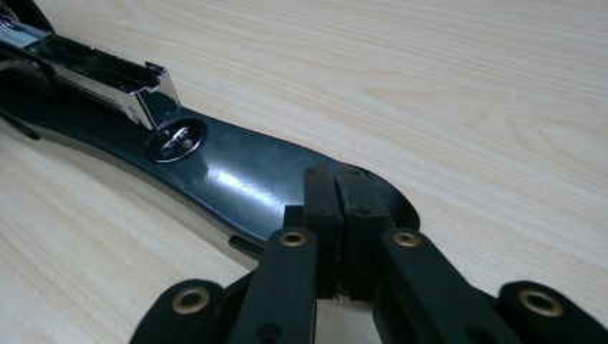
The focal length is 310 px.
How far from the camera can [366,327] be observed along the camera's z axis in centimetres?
10.3

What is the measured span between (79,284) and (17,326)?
2.0cm

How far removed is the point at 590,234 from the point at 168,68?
23.5 centimetres

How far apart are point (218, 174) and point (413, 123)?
4.01 inches

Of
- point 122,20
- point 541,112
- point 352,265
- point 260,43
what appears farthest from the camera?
point 122,20

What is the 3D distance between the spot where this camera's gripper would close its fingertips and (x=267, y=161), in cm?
3.1

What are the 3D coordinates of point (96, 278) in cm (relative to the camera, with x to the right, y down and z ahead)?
(-7.8, 4.0, 11.7)

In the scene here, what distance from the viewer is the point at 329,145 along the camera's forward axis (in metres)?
0.155

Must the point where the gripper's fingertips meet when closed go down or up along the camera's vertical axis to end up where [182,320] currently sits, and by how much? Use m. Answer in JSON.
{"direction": "down", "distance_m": 0.017}

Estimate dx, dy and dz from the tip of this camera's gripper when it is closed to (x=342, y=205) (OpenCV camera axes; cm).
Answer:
(0.1, 0.0, -3.0)

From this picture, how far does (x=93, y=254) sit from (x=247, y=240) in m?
0.065

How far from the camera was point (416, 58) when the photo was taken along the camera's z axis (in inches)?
7.81

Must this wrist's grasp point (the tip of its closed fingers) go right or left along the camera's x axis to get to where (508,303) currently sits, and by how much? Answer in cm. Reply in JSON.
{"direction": "right", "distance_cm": 2.8}

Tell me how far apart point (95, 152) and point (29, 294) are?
6.4 cm

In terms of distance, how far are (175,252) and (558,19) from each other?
290 mm

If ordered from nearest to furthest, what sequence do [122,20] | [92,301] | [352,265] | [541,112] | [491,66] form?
[352,265]
[92,301]
[541,112]
[491,66]
[122,20]

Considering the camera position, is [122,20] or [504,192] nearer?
[504,192]

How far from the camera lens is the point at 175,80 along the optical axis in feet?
0.635

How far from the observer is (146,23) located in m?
0.243

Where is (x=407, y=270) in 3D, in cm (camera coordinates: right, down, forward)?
(2.1, 1.9, 6.1)

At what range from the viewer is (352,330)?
0.336 ft

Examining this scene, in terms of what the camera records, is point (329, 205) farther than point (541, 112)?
No

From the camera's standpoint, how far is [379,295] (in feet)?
0.241

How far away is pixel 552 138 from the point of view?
152 mm

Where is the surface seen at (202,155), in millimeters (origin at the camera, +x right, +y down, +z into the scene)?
(-42, -7, 131)

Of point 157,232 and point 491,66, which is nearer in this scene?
point 157,232

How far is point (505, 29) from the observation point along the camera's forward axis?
0.216 metres
